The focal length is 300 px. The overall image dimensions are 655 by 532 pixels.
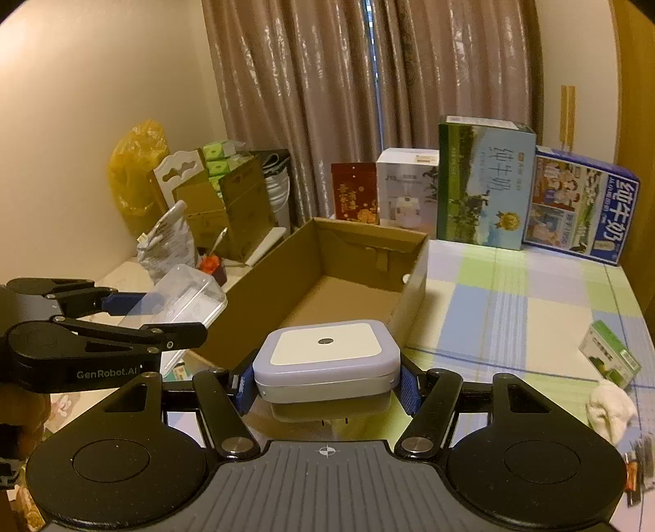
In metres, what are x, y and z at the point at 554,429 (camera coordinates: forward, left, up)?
(0.051, -0.054, -0.035)

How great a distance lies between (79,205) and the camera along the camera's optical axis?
1.12 m

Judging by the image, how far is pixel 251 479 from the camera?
0.05 metres

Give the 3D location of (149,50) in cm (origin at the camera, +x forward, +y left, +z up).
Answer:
(114.3, 102.1, 133.0)

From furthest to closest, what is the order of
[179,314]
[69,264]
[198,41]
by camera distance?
[198,41] → [69,264] → [179,314]

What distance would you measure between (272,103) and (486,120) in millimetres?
1424

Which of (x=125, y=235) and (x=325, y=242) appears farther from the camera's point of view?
(x=125, y=235)

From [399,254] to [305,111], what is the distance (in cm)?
138.2

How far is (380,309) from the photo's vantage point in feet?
1.71

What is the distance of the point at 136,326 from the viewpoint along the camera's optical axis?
205 millimetres

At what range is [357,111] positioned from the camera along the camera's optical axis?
141.3 cm

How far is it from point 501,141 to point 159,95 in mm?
1780

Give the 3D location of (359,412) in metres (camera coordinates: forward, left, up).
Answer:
(0.112, -0.013, -0.051)

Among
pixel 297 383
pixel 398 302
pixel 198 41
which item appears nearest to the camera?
pixel 297 383

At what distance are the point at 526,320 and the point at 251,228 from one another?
122.3 cm

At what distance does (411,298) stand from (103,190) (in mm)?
1605

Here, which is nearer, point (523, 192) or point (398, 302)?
point (398, 302)

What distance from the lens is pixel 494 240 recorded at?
0.61 m

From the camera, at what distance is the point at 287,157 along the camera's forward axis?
161.1 cm

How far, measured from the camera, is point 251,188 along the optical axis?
1.37 meters

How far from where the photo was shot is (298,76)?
1397 millimetres

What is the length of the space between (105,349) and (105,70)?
5.725 ft

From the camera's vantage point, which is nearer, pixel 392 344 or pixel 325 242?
pixel 392 344
